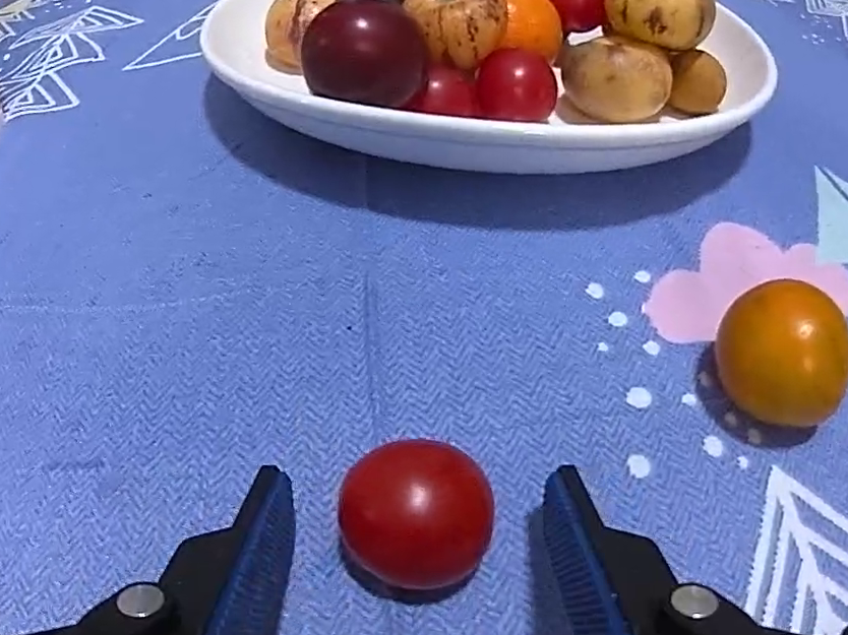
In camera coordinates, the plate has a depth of 7.0 inches.
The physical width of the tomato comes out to 1.2 inches.
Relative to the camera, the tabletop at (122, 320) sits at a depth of 6.9 inches.
